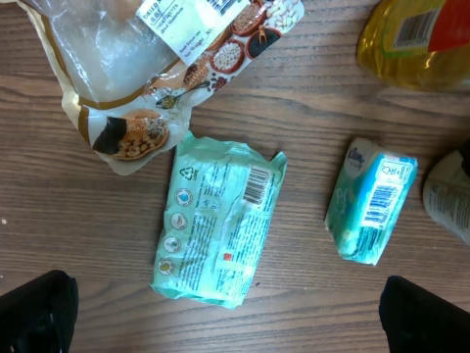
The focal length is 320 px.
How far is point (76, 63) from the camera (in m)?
0.176
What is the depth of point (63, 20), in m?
0.167
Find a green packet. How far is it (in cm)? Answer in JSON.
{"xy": [220, 221], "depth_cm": 22.6}
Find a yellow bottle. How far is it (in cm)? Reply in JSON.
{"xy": [442, 39], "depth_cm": 13.5}
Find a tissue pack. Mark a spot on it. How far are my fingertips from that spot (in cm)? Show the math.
Where the fingertips would meet: at (223, 289), depth ≈ 9.5 cm
Tissue pack: at (370, 200), depth ≈ 19.5 cm
Ahead = object depth − fingertip depth = 19.5 − 9.5 = 10.0 cm
Right of the fingertips ≈ 8.9 cm
Down from the fingertips ≈ -1.9 cm
Straight-line distance = √(ahead² + right² + down²) = √(10.0² + 8.9² + (-1.9)²) = 13.5 cm
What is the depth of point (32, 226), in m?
0.248
